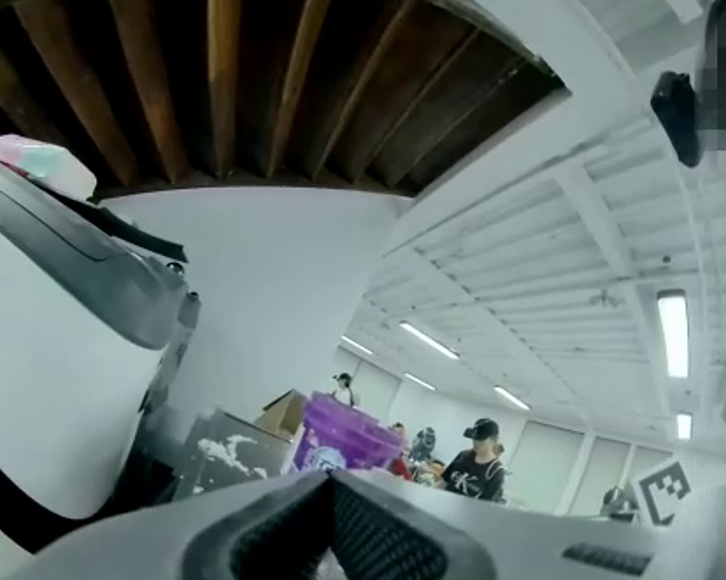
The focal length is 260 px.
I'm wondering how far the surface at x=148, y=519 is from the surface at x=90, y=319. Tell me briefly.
Around 0.3 m, point to point.
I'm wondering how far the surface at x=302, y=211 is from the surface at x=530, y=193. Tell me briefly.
Around 1.5 m, point to point.
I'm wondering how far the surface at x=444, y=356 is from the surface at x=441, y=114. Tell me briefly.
Around 4.4 m, point to point.
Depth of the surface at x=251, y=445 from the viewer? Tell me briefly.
Estimated at 0.4 m.
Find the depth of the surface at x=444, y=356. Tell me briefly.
Close to 4.9 m.
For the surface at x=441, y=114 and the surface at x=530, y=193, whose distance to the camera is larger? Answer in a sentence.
The surface at x=530, y=193, it's more distant.
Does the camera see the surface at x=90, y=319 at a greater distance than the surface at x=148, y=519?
yep
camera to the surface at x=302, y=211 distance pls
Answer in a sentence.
It's about 1.7 m away.
